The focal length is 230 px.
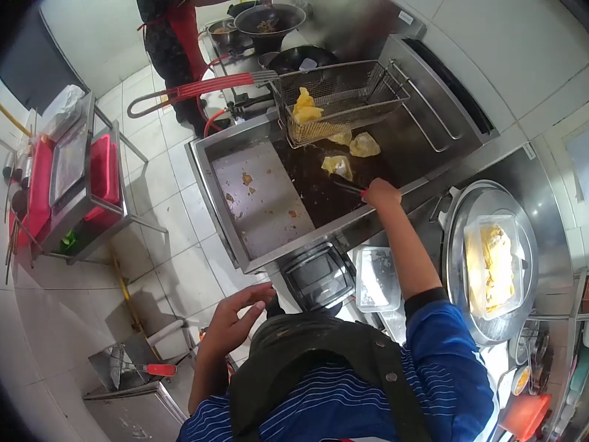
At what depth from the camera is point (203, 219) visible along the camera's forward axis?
58.38 inches

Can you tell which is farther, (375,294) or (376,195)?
(375,294)

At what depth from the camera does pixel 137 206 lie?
1.543 meters

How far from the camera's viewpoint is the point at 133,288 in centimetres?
133.6

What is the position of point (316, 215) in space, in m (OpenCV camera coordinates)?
(0.069, -0.017, 0.712)

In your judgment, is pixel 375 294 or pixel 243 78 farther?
pixel 375 294

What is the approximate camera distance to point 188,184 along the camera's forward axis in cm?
153.4

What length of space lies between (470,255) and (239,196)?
0.631 meters

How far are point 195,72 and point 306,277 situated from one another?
1.194 meters

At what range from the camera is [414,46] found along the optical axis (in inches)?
16.64

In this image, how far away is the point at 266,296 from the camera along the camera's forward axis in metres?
0.329

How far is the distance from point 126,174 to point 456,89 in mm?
2205

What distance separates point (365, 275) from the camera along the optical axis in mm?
829

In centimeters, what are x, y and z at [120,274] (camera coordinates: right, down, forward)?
(-131.6, 38.9, 129.1)

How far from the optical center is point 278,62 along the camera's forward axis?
2.577 ft

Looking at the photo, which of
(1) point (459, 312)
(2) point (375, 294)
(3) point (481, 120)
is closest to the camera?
(1) point (459, 312)

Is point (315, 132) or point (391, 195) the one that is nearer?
point (391, 195)

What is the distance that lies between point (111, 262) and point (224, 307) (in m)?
1.621

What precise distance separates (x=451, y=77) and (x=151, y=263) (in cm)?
191.4

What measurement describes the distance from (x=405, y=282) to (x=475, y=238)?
21.2cm

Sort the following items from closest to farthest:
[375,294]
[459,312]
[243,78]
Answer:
1. [459,312]
2. [243,78]
3. [375,294]

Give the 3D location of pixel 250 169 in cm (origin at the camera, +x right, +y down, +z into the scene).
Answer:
(-13.5, -15.7, 67.3)

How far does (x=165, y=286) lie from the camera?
4.536 feet
